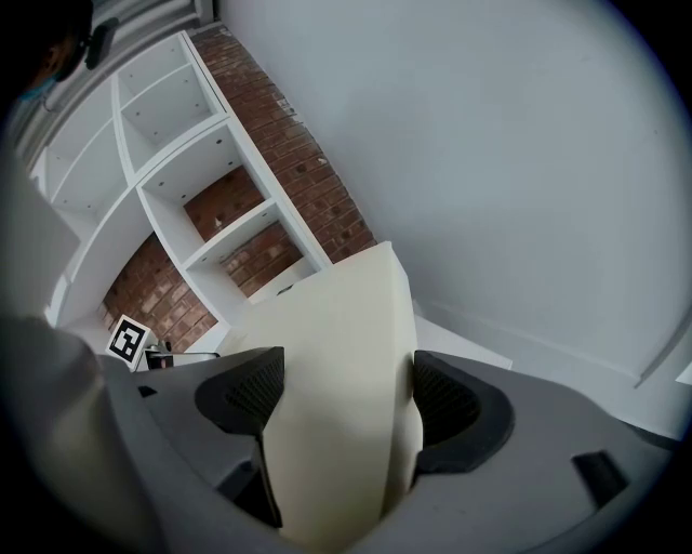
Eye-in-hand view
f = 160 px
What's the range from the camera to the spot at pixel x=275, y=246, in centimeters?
About 62.4 centimeters
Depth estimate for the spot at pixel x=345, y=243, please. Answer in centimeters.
About 73.9 centimeters
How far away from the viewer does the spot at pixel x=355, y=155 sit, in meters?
About 0.515 meters
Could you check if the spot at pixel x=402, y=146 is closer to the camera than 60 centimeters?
Yep
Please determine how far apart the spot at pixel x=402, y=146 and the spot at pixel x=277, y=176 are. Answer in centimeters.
About 49.4 centimeters
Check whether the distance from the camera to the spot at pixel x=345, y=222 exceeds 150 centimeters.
Nope
